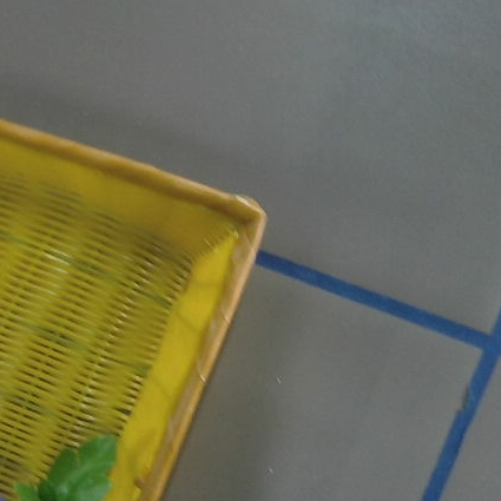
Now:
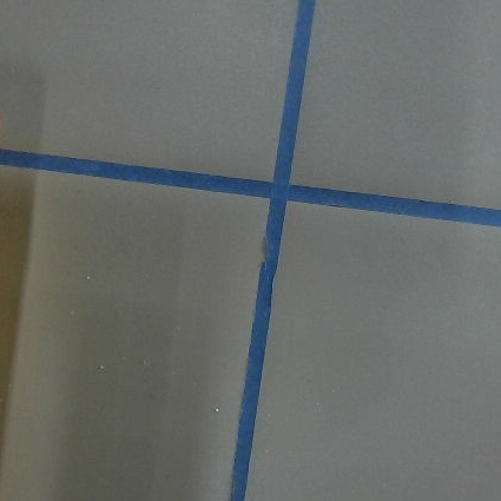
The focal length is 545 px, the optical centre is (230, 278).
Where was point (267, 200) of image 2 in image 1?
[479, 351]
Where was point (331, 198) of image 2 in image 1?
out of view
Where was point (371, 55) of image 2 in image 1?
out of view
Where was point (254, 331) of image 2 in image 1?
[433, 476]
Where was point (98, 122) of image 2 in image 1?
[325, 231]
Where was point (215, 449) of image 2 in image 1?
out of view
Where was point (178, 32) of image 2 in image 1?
[428, 161]
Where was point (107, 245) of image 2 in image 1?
[305, 354]
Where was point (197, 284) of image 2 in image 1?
[386, 415]
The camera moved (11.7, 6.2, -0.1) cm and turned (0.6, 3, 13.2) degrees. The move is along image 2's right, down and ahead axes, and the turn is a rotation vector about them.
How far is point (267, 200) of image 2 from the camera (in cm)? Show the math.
Match in image 1: (479, 351)
Lens distortion: small
Corrected for the turn = (479, 351) rotated by (-0.6, -3, -13.2) degrees = (456, 301)
Disparity in x = 456 - 267 = 189 px
Pixels from centre = 456 - 230 = 226 px
Depth = (focal length · move right - pixels from centre · move ahead) / disparity = (545 · 11.7 - 226 · (-0.1)) / 189 = (6376.5 - (-22.6)) / 189 = 6399.1 / 189 = 33.9 cm
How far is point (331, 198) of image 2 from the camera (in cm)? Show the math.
Match in image 1: out of view, so can't triangulate
Depth ≈ 33.7 cm
